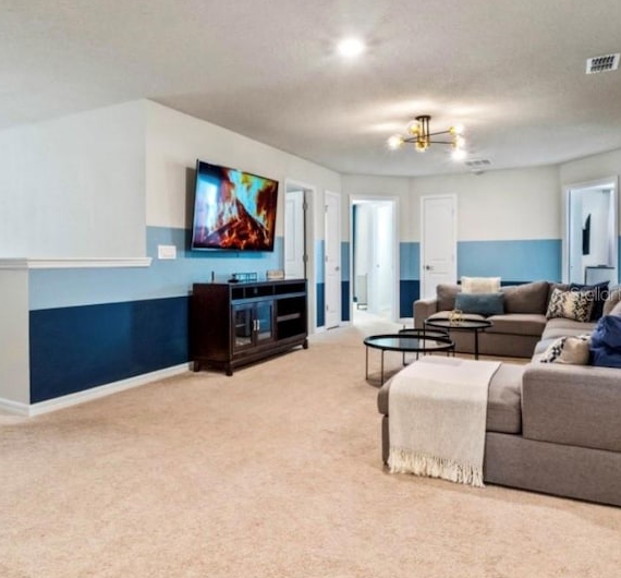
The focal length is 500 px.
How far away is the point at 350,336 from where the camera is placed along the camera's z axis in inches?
283

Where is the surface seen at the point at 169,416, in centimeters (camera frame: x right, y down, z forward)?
(-100, 90, 349)

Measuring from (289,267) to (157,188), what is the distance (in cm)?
307

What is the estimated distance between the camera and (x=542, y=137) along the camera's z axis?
19.5 feet

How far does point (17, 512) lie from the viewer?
215cm

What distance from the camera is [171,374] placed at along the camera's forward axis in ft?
15.5

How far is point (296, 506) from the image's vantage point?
7.18 feet

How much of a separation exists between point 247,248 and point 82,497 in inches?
145

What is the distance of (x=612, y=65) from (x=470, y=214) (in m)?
4.74

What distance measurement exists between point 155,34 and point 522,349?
15.2 ft

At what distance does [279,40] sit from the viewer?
10.6ft

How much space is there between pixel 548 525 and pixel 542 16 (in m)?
2.77

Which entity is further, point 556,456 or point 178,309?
point 178,309

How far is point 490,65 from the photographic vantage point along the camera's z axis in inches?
146

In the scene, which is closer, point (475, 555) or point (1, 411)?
point (475, 555)

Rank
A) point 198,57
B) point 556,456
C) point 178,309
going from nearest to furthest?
point 556,456 < point 198,57 < point 178,309

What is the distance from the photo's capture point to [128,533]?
1966 mm

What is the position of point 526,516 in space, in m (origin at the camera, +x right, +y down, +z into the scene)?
(0.91, 0.96, 2.10)

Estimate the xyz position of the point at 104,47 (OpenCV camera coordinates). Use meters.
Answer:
(-1.39, -1.63, 3.36)

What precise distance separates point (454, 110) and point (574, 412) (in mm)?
3458

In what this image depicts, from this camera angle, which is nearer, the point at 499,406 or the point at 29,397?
the point at 499,406

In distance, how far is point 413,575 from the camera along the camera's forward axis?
5.57 feet

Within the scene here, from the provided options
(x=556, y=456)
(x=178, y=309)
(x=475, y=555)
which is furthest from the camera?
(x=178, y=309)
